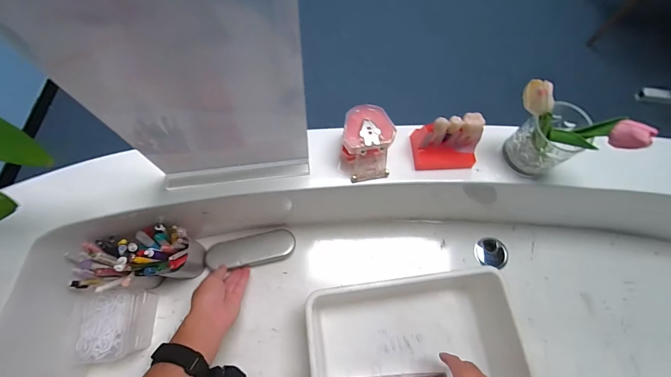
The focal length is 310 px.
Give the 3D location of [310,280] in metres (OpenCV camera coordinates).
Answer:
(-0.048, 0.179, 0.608)

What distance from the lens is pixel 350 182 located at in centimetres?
48.5

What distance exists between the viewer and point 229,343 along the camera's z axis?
1.833ft

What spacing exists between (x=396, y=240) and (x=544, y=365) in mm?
345

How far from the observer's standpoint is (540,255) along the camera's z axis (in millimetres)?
648

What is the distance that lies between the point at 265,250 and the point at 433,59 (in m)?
1.234

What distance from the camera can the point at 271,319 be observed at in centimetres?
58.1

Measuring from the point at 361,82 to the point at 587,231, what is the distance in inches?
41.46

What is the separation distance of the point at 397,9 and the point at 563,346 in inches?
53.38

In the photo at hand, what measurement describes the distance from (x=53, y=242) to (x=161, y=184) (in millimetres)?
165

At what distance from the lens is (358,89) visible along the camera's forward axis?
1.455 metres

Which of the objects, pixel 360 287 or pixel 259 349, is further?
pixel 259 349

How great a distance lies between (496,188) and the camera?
0.694 m

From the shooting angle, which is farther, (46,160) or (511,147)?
(511,147)

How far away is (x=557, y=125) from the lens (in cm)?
46.9

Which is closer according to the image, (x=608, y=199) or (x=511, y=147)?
(x=511, y=147)

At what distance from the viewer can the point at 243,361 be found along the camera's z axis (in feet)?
1.803

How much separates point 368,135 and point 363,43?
3.678ft

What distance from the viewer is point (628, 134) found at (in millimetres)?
369

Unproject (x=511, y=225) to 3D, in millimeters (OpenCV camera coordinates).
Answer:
(381, 80, 679)

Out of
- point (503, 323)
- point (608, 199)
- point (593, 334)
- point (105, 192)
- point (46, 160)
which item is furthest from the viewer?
point (608, 199)

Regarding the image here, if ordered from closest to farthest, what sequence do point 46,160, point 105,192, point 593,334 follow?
point 46,160, point 105,192, point 593,334

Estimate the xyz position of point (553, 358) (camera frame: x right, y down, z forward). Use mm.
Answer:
(404, 315, 580)
